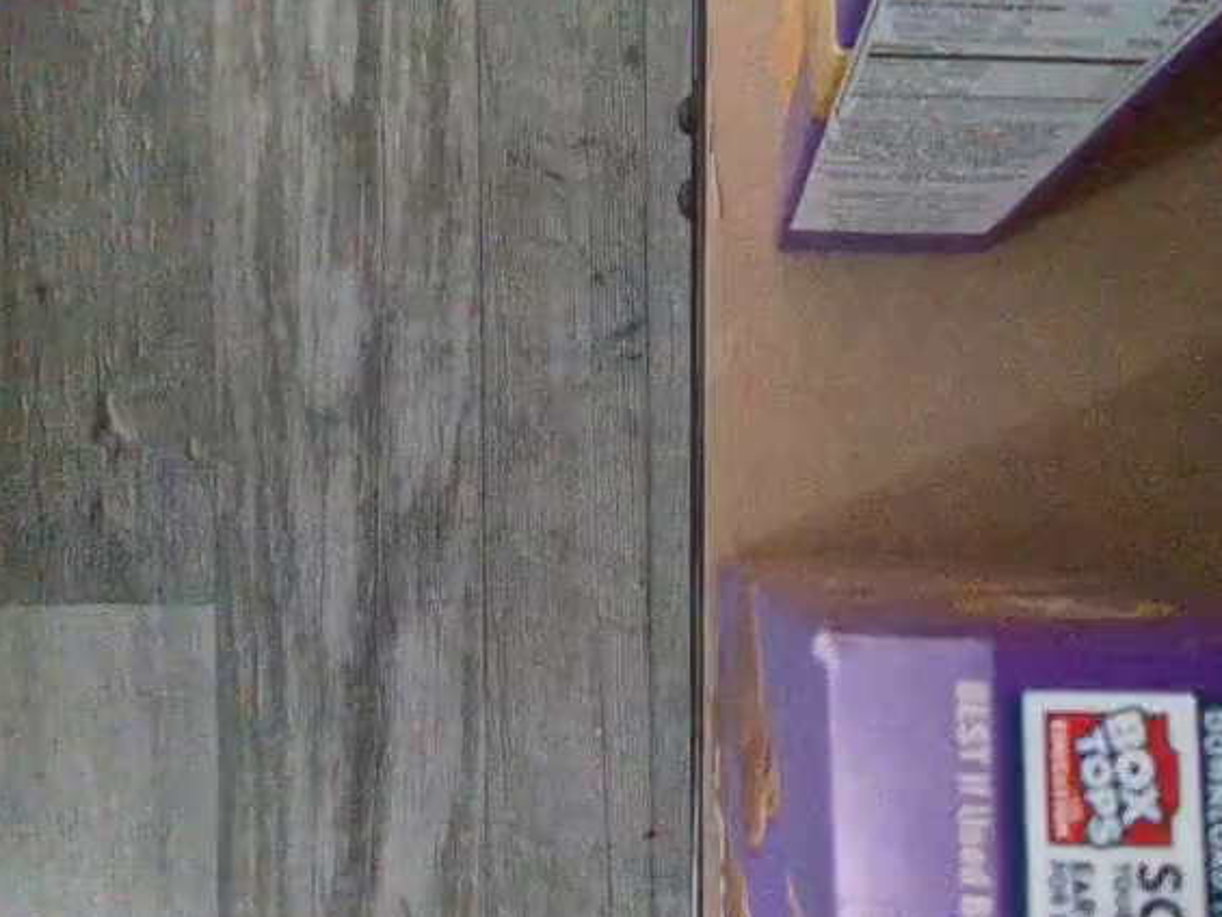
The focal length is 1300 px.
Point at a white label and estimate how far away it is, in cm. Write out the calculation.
Location: (1114, 771)
Edges: (1028, 863), (1203, 859)
Size in pixels = √((1203 − 1028)² + (863 − 859)²) = 175 px
Actual size ≈ 1.3 cm
Depth = focal length × actual size ÷ size in pixels = 1300 × 1.3 ÷ 175 = 9.7 cm
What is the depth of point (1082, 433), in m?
0.299
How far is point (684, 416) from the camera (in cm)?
37.2
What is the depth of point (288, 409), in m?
0.372
